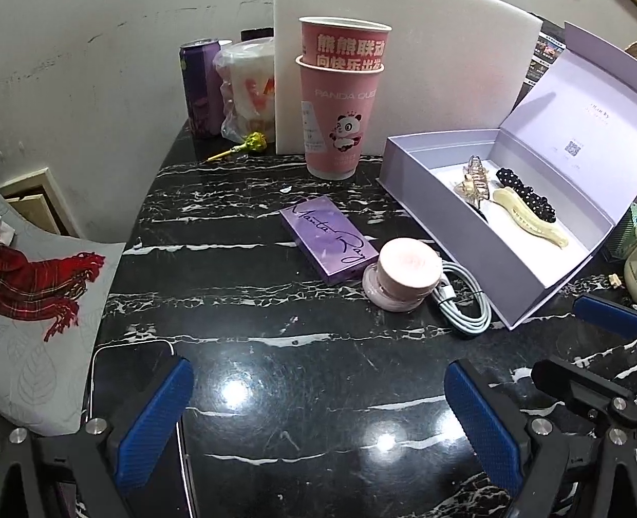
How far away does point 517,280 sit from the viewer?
215mm

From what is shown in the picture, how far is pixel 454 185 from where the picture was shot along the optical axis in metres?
0.363

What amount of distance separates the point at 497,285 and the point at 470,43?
0.294m

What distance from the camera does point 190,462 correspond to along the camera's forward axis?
0.513 feet

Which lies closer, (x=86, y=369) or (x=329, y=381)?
(x=329, y=381)

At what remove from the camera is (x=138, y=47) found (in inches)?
16.62

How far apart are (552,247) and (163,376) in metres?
0.399

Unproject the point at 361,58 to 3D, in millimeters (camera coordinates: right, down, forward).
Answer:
(39, -181, 241)

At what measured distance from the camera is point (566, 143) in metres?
0.313

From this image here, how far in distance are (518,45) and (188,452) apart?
549mm

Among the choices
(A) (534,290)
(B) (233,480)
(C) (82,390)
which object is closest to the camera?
(B) (233,480)

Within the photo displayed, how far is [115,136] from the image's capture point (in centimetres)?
55.0

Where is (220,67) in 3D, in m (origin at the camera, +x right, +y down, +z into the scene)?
(-0.121, -0.240, 0.328)

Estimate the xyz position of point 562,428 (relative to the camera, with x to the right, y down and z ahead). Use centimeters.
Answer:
(19.8, 13.5, 16.9)

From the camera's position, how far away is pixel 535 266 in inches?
11.05

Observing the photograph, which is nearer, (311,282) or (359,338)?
(359,338)

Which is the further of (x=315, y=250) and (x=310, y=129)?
(x=310, y=129)

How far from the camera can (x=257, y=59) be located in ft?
1.030

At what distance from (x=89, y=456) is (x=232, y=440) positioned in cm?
13.7

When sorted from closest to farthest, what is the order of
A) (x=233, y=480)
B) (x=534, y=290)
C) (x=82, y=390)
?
(x=233, y=480) → (x=534, y=290) → (x=82, y=390)

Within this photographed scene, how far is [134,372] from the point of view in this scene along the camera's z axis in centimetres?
18.5

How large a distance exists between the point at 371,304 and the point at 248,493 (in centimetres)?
16.6

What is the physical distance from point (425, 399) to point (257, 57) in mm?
384
